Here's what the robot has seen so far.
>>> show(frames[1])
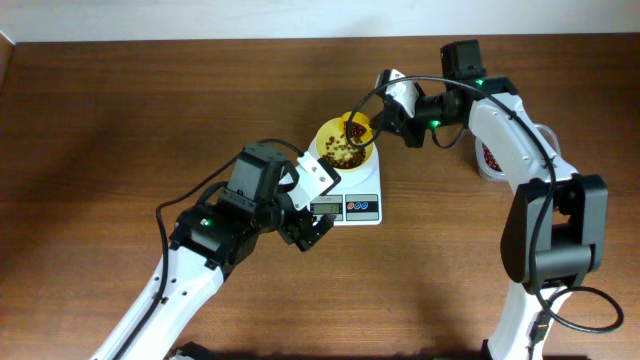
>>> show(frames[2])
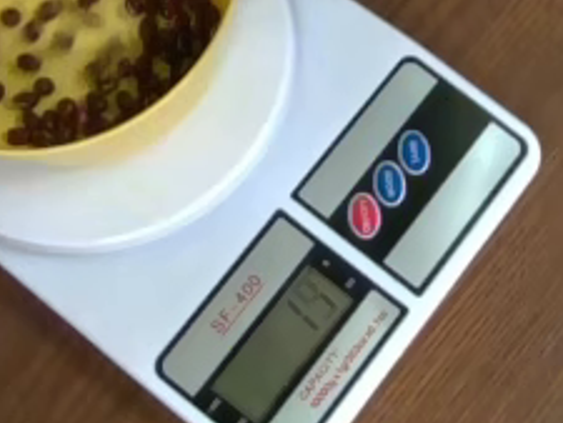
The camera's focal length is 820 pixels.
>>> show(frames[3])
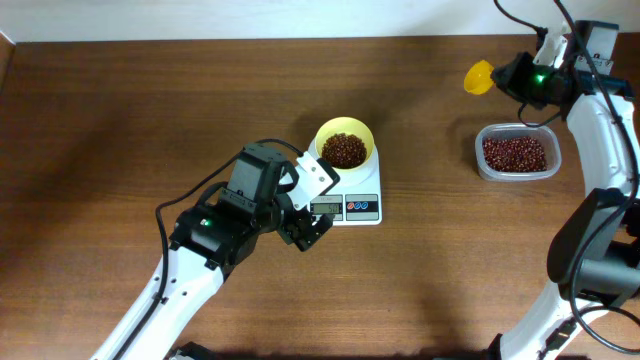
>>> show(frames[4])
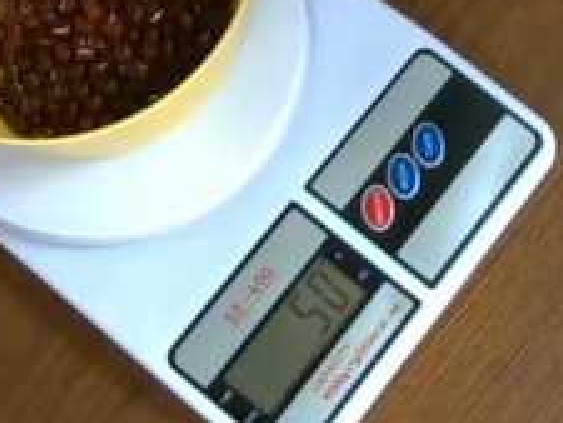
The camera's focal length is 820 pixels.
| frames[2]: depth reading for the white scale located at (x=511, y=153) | 28 cm |
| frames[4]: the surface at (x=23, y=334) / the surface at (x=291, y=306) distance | 10 cm |
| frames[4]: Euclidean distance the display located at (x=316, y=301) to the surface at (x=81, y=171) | 9 cm |
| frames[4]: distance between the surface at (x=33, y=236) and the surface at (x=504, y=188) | 16 cm |
